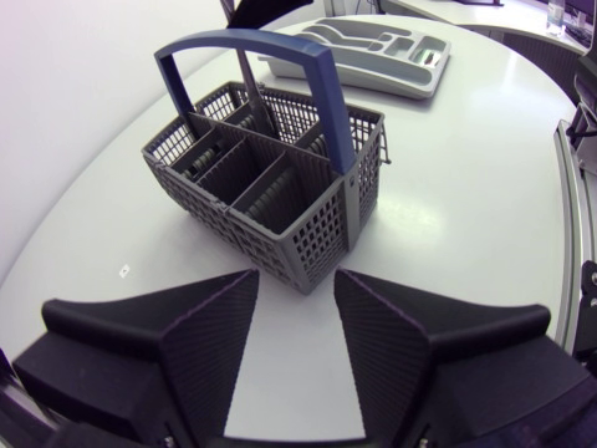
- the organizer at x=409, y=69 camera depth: 43.8 cm
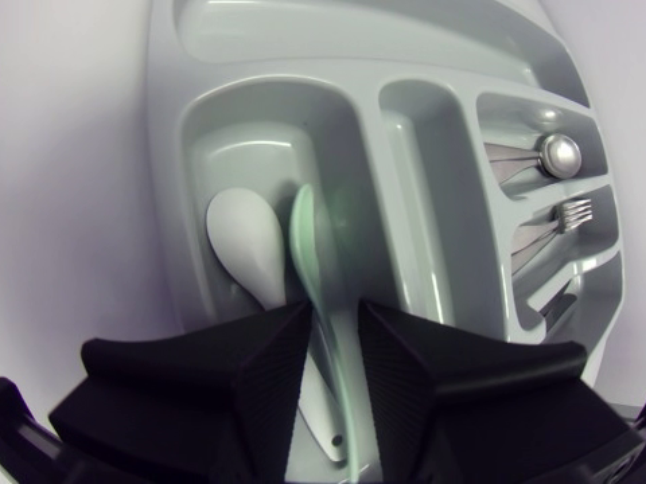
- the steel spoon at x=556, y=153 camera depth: 20.4 cm
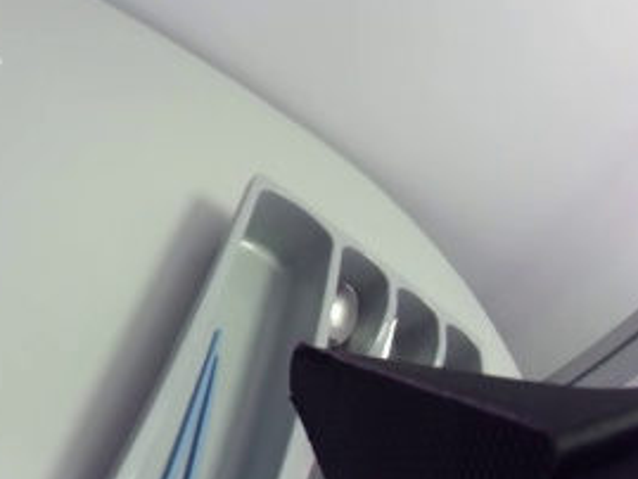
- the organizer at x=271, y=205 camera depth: 44.2 cm
